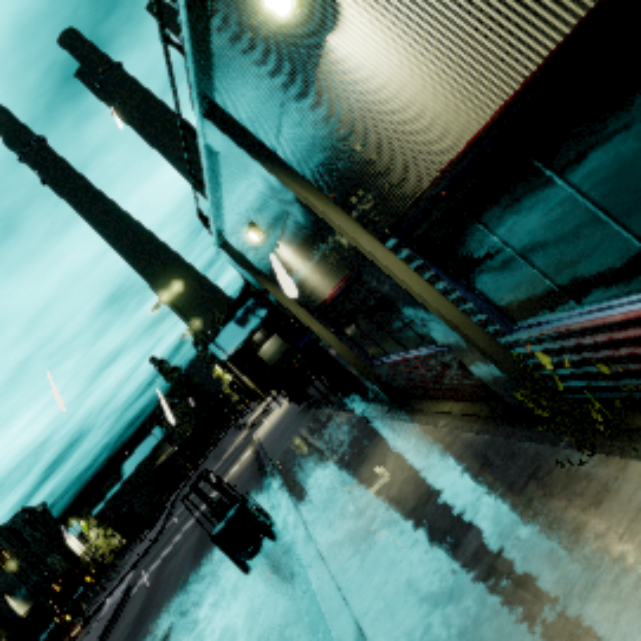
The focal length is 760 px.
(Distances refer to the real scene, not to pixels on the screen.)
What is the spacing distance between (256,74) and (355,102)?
4.58 feet

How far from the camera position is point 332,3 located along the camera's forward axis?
4.58 metres

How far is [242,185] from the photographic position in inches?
425

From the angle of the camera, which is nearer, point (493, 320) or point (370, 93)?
point (370, 93)

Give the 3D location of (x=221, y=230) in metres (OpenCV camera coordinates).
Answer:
(-1.99, -1.86, 14.90)

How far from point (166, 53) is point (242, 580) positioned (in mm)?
13599

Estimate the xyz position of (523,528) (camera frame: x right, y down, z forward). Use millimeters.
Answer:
(1698, 1656, 7096)

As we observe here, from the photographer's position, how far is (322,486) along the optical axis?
16820 mm

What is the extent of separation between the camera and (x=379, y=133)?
5831 millimetres

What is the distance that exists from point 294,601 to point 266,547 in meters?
6.02

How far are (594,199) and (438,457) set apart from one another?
21.5 ft

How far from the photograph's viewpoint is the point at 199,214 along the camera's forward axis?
668 inches

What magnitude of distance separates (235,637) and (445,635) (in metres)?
9.23

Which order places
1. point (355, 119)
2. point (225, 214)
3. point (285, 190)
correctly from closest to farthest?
point (355, 119) < point (285, 190) < point (225, 214)

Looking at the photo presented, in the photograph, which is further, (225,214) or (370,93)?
(225,214)

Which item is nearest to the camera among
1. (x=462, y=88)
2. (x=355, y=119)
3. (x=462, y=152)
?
(x=462, y=88)

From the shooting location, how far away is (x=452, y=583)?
7.62m

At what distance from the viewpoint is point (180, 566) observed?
33.7 meters

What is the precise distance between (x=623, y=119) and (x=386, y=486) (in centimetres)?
897

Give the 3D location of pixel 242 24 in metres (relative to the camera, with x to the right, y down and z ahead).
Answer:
(-0.64, -2.44, 5.85)

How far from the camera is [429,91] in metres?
4.72

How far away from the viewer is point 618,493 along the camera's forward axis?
6.11 metres

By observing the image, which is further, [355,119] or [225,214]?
[225,214]
